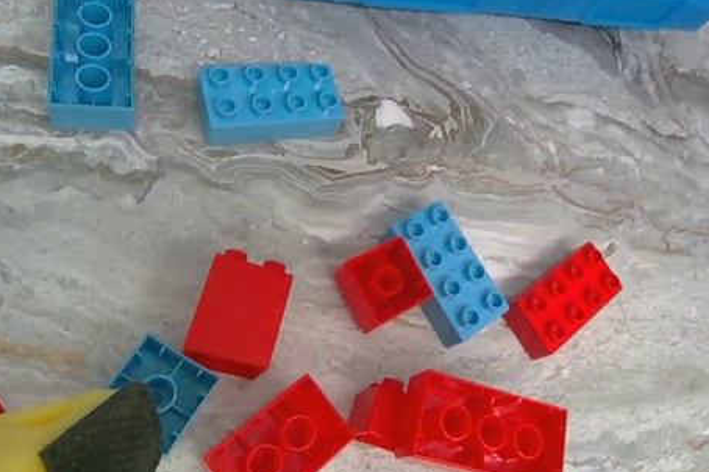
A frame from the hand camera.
Plotting raw top-origin pixel (x, y) centers on a standard y-up chart, which point sits nearer the chart's bottom, the blue brick located at [178, 382] or the mid-blue brick located at [467, 303]? the mid-blue brick
As a shutter curtain closes across the frame starting from the right, which is hidden last, the blue brick located at [178, 382] or the mid-blue brick located at [467, 303]? the blue brick
To crop away whatever lies beyond the blue brick located at [178, 382], on the side opposite the mid-blue brick located at [467, 303], which edge of the image would you trim, left or right? left
Reading the image from its top edge downward, does the mid-blue brick located at [467, 303] come after the blue brick located at [178, 382]? no
